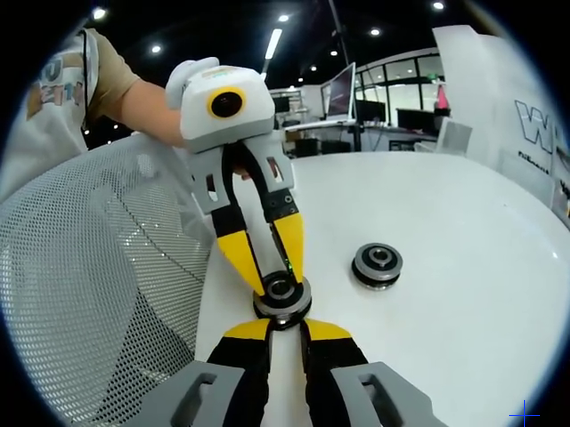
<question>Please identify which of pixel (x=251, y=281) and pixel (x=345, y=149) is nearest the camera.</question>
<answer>Pixel (x=251, y=281).</answer>
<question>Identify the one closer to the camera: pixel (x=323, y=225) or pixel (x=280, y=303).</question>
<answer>Pixel (x=280, y=303).</answer>
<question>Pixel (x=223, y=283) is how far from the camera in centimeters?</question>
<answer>16.3 cm.</answer>
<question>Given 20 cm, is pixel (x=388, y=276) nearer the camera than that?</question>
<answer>Yes.</answer>
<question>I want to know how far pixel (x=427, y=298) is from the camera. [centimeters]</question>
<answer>11.5 cm.</answer>
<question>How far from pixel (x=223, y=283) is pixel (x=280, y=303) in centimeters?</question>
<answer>7.0 cm.</answer>
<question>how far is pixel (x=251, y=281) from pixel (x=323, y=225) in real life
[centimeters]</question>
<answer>13.1 cm.</answer>
